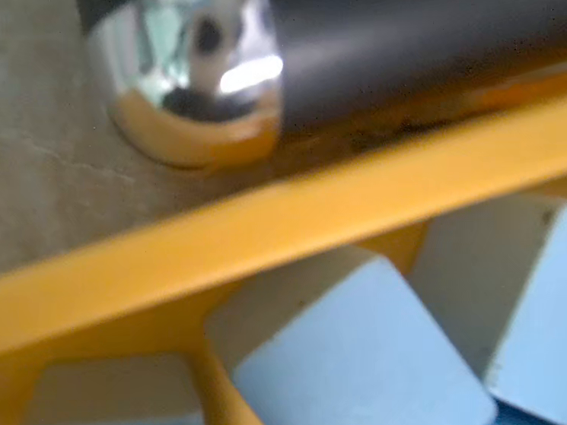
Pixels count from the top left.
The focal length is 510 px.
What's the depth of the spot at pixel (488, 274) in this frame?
0.099 metres
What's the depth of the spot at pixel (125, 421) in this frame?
0.079 metres
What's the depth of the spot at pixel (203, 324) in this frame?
0.106 metres
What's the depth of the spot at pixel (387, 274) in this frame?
0.087 metres
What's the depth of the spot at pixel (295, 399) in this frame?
0.085 metres
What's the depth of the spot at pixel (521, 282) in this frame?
0.093 metres
